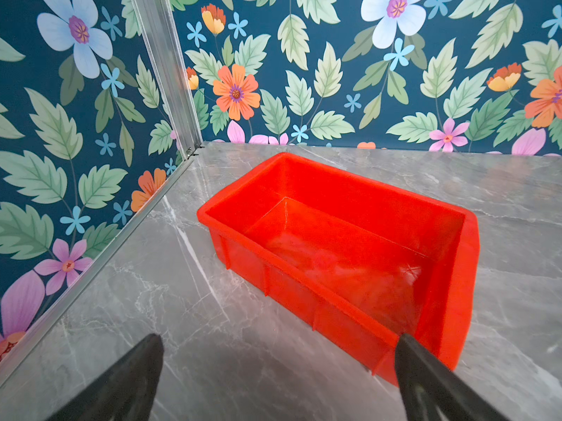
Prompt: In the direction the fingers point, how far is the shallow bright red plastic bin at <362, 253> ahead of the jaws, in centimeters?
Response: ~12.9 cm.

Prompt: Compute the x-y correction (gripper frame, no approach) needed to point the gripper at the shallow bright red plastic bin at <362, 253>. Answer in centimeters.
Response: Right: 7.6 cm; down: 5.4 cm.

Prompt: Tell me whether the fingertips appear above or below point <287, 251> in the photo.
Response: Below.

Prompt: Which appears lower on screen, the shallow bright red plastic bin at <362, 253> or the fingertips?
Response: The fingertips.

